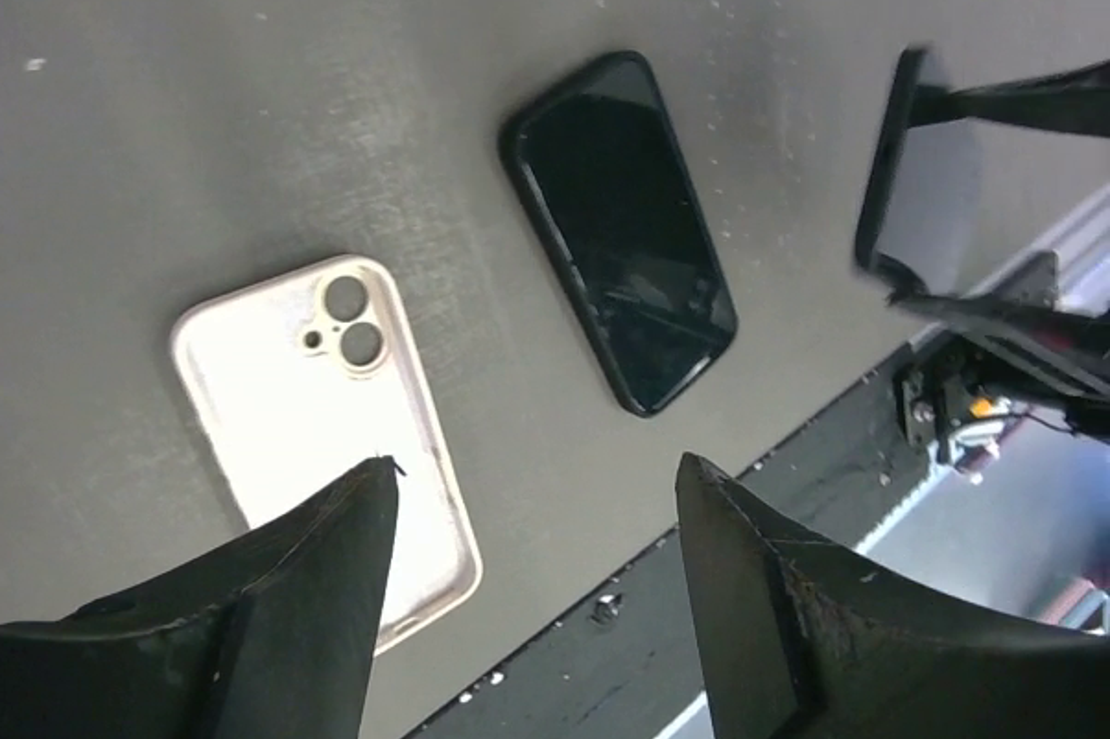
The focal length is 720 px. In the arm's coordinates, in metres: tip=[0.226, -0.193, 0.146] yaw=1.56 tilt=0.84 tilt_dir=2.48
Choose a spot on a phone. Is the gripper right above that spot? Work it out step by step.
Phone: pixel (590, 152)
Spot straight below the gripper: (329, 366)
Error right in the picture: about 0.105 m
Error up in the picture: about 0.075 m
Picture right, in the arm's axes = (cos(yaw), sin(yaw)) = (cos(1.56), sin(1.56)) = (0.011, 1.000)
Picture up, in the arm's axes = (-sin(yaw), cos(yaw)) = (-1.000, 0.011)
Move = error right * picture right + error up * picture up = 0.105 * (0.011, 1.000) + 0.075 * (-1.000, 0.011) = (-0.074, 0.106) m
Goal = tip + move = (0.226, -0.193) + (-0.074, 0.106) = (0.152, -0.087) m
Length of the move = sqrt((-0.074)^2 + 0.106^2) = 0.129 m
Lined up (within 0.02 m)? 0.129 >= 0.02, so no
